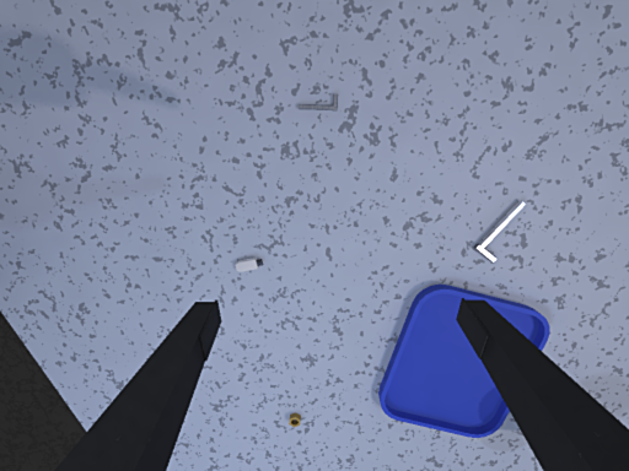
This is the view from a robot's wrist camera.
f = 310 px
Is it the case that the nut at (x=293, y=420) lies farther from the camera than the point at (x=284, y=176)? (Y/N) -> Y.
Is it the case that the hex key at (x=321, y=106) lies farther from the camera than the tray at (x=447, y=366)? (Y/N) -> N.
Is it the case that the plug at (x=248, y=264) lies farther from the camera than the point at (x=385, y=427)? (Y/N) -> N.
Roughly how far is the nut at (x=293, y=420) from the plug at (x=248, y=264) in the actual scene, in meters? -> 0.249 meters.
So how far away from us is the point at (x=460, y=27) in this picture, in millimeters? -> 314 millimeters.
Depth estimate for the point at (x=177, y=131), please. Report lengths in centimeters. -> 34.7 centimeters.
